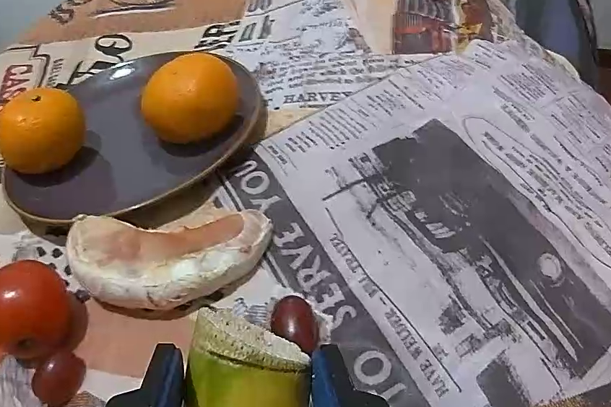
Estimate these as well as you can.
### To reach the dark round plate near (120, 169), which way would the red tomato near (24, 306) need to slide across the image, right or left?
Options: left | right
right

### Should the orange near (189, 97) go down or up in the frame in order to reach the red tomato near (24, 306)?
Options: up | down
down

### To end up at the dark round plate near (120, 169), does the red tomato near (24, 306) have to move farther from the camera or closer to it?
Options: closer | farther
farther

### Moving the orange near (189, 97) horizontally to reach the red tomato near (24, 306): right or left?
Options: right | left
left

### Given a 11 centimetres finger opening, is the orange near (189, 97) too wide?
Options: Yes | No
No

